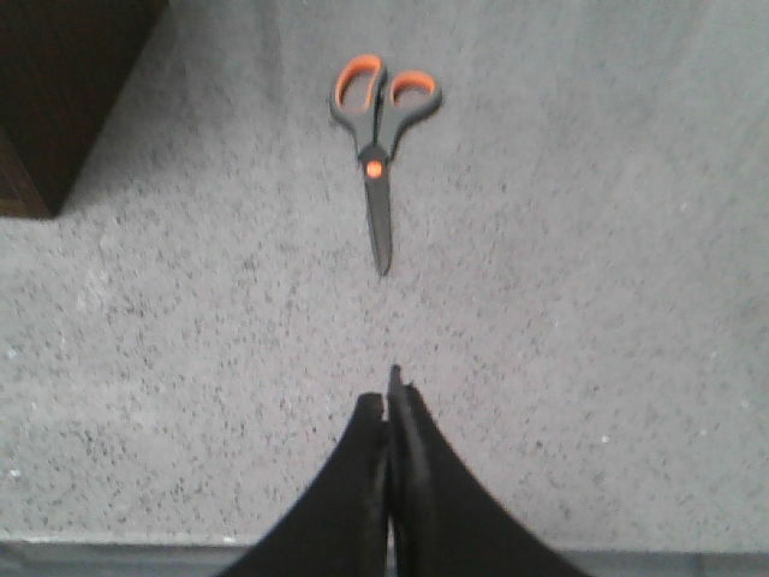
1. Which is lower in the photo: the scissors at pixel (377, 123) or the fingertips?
In the photo, the fingertips appear lower than the scissors at pixel (377, 123).
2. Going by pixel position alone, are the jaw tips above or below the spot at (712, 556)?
The jaw tips appear above the spot at (712, 556) in the picture.
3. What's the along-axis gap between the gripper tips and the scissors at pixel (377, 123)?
About 318 mm along the axis.
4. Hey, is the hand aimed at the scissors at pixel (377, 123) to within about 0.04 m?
yep
